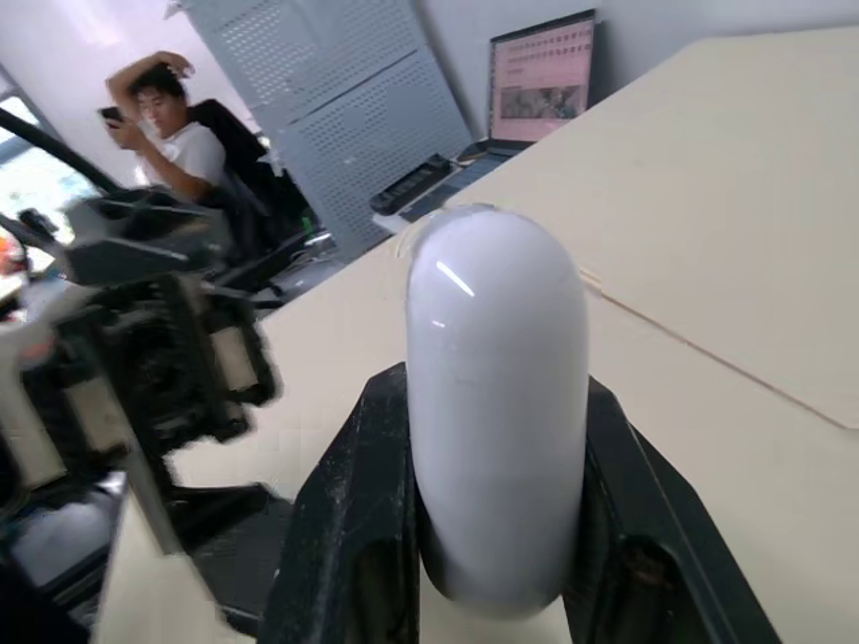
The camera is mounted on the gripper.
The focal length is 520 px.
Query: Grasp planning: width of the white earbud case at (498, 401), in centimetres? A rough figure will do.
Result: 2
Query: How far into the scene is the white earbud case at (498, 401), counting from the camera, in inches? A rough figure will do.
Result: 2
